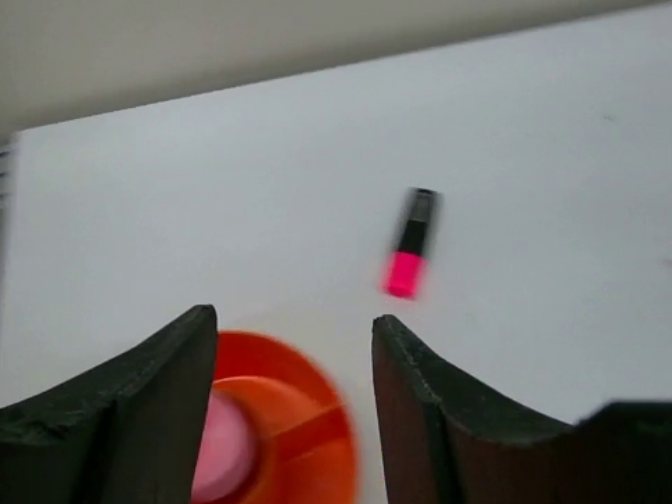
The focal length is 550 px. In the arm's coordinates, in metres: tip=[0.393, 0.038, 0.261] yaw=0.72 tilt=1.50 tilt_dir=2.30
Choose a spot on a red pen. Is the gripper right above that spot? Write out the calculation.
Red pen: pixel (410, 255)
Where the gripper would land: (324, 501)
Error right in the picture ~ 0.068 m
Error up in the picture ~ 0.184 m
Picture right, in the arm's axes = (cos(yaw), sin(yaw)) = (cos(0.72), sin(0.72)) = (0.752, 0.659)
Picture up, in the arm's axes = (-sin(yaw), cos(yaw)) = (-0.659, 0.752)
Move = error right * picture right + error up * picture up = 0.068 * (0.752, 0.659) + 0.184 * (-0.659, 0.752) = (-0.070, 0.183) m
Goal = tip + move = (0.393, 0.038) + (-0.070, 0.183) = (0.323, 0.221) m
Length of the move = sqrt((-0.070)**2 + 0.183**2) = 0.196 m
Lined up (within 0.02 m)? 0.196 >= 0.02, so no
